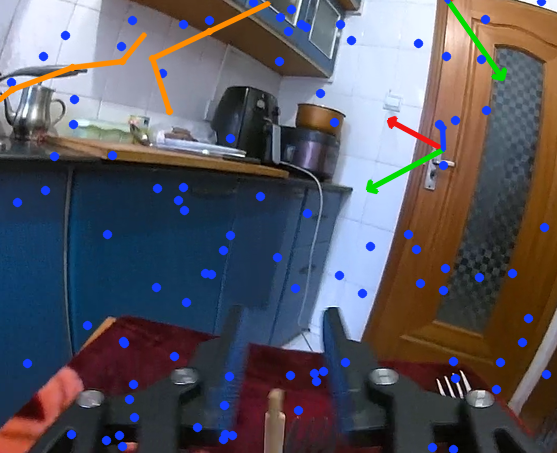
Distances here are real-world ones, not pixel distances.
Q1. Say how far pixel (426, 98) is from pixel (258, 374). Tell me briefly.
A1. Looks like 133.3 centimeters.

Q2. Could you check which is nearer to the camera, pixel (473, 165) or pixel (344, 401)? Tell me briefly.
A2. It looks like pixel (344, 401) is nearer.

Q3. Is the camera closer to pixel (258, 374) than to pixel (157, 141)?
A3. yes

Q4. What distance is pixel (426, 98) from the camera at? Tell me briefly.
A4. Roughly 122.2 centimeters from the viewpoint.

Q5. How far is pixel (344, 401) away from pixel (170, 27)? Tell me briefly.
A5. 128.5 centimeters

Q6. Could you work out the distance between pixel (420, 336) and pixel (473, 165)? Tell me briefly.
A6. About 77.6 centimeters, straight-line.

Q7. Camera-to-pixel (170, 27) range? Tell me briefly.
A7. Looks like 98.6 centimeters.

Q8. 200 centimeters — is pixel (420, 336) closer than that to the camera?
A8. yes

